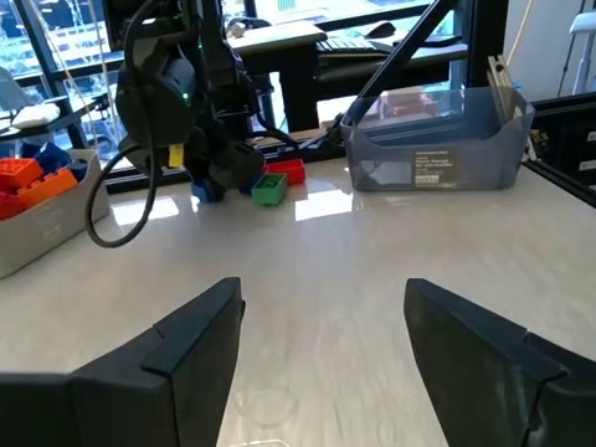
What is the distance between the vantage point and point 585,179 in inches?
24.08

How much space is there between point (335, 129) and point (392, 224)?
0.22m

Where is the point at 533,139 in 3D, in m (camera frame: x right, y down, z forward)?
(0.335, -0.120, 0.592)

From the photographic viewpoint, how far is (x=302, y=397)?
0.24 m

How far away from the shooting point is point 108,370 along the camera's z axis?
0.06m

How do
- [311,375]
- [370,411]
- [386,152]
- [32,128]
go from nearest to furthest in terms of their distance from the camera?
[370,411] < [311,375] < [386,152] < [32,128]

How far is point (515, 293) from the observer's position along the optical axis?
0.983ft

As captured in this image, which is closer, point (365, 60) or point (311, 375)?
point (311, 375)

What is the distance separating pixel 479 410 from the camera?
0.07 m

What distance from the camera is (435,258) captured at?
0.35m

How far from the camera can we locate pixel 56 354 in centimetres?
29.9

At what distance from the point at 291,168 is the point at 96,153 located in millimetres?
248

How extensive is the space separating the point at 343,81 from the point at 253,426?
768 mm

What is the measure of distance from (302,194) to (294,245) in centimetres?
11.4

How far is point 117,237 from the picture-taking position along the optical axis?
0.46 meters

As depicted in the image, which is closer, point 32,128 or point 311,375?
point 311,375

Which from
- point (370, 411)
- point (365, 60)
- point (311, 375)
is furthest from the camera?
point (365, 60)

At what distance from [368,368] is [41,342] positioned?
0.857ft

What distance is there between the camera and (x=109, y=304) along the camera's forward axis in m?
0.35

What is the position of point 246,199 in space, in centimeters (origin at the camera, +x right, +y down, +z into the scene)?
(-6.5, -3.0, 50.2)

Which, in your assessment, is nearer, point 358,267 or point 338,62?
point 358,267

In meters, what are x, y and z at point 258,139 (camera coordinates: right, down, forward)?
(-0.064, -0.136, 0.652)

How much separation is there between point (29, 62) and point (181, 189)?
294.1cm
